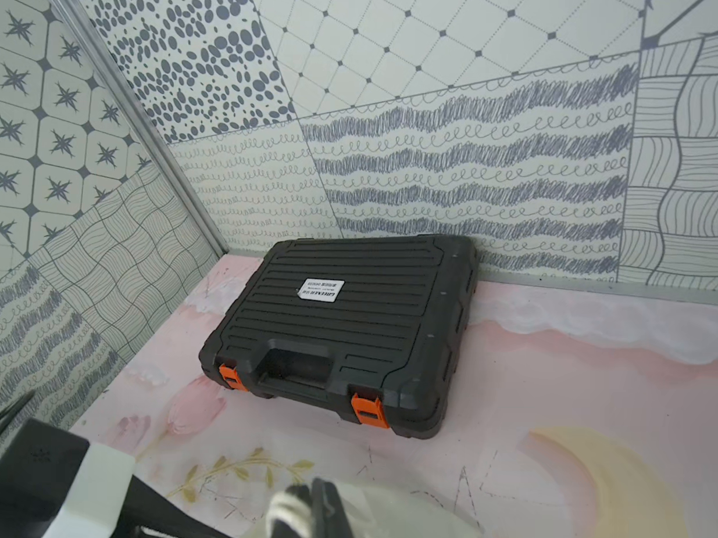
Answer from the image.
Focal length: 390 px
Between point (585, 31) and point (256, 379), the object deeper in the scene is point (256, 379).
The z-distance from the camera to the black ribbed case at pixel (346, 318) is 0.53 meters.
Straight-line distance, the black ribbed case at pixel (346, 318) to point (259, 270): 0.23 meters.
